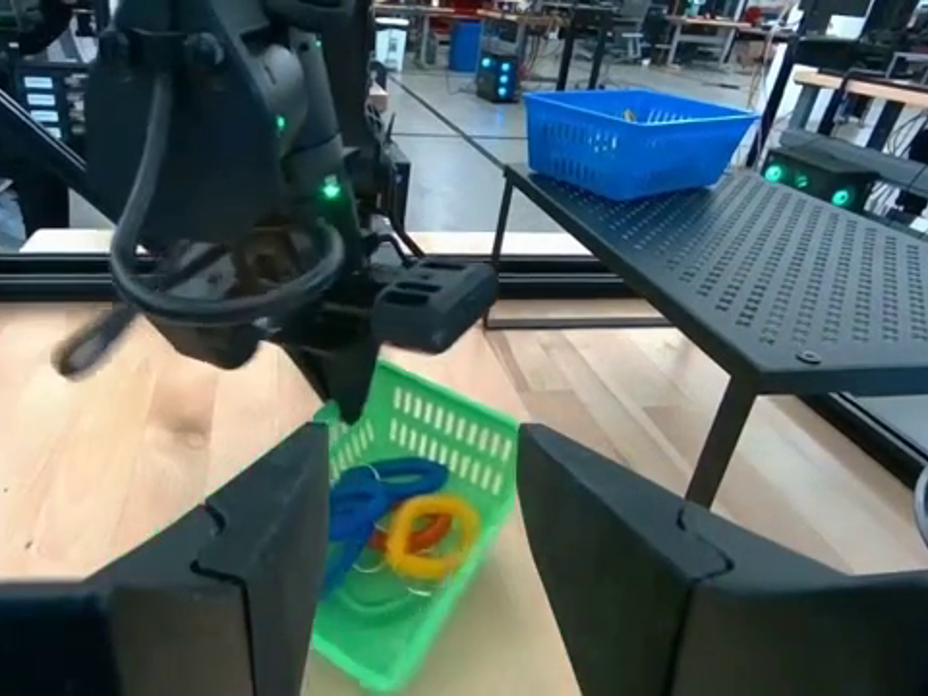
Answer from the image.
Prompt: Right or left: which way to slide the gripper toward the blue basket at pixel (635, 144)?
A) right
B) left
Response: A

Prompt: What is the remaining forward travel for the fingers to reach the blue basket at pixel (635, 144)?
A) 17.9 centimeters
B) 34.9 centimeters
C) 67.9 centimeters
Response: B

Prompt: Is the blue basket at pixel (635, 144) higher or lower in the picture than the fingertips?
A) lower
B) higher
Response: B

